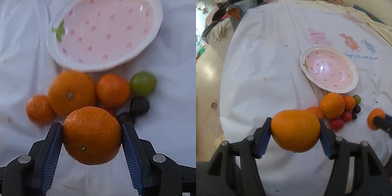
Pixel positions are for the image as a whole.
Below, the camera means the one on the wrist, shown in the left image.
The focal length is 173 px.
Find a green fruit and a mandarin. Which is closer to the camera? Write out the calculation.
Green fruit: at (143, 83), depth: about 19.6 cm
Mandarin: at (90, 143), depth: about 10.5 cm
Compare the depths: 10.5 < 19.6
Answer: mandarin
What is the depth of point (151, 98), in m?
0.200
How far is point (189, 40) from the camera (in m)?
0.204
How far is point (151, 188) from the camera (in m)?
0.062
